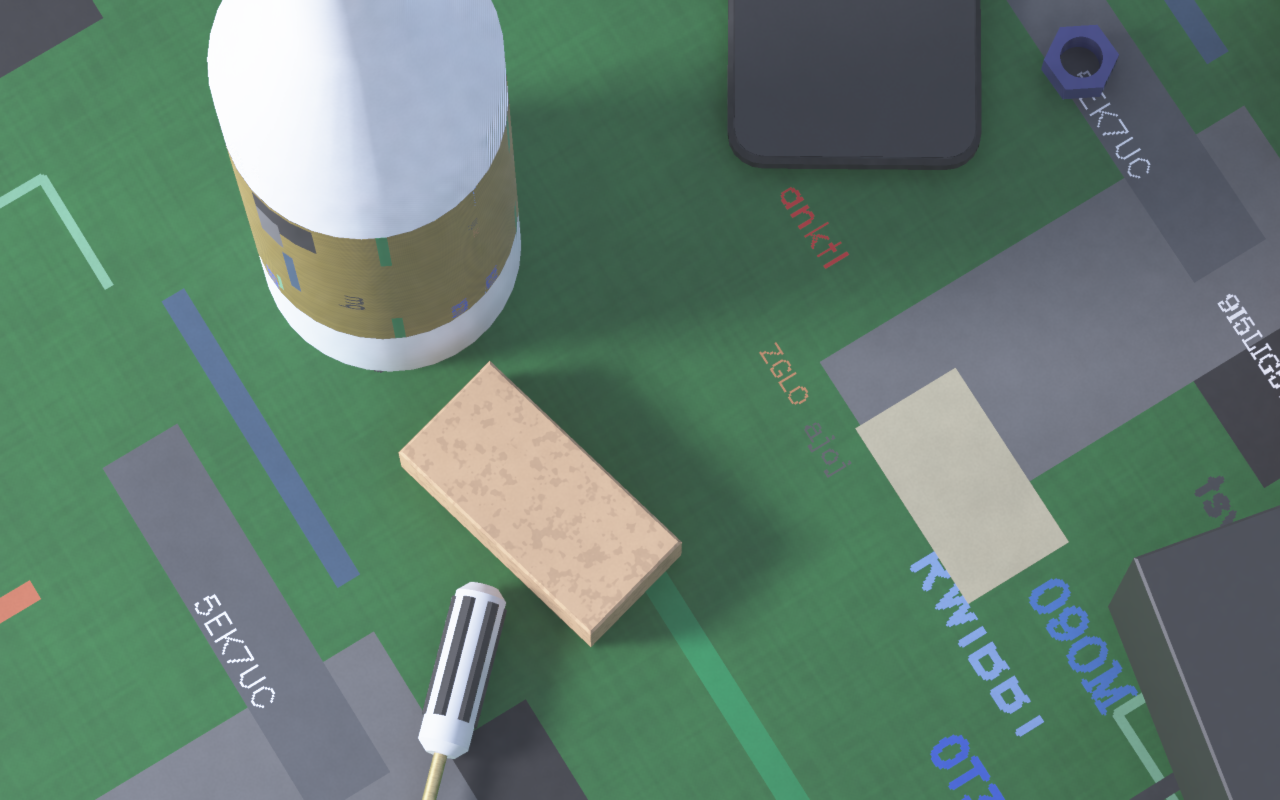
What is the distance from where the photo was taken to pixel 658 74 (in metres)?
1.423

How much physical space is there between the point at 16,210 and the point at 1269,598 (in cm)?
38.5

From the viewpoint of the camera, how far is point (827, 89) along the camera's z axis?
1.414 metres

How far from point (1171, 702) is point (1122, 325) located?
0.415 feet

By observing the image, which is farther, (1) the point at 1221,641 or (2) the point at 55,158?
(2) the point at 55,158

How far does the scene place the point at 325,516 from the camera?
1.393 meters

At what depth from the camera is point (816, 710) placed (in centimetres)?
138.1

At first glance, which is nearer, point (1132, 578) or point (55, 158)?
point (1132, 578)

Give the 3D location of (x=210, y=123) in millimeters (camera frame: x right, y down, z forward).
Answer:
(-127, -82, 1420)

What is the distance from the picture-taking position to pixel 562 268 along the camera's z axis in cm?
141.0

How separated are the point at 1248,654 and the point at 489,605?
0.218m

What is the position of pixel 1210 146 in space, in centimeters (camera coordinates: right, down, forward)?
(16.8, -7.5, 141.9)

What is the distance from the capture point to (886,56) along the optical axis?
1416 mm

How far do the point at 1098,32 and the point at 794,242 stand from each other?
0.109m

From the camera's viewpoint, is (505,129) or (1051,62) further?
(1051,62)

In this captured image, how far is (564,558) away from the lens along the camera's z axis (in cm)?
136.9

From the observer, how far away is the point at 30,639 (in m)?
1.385
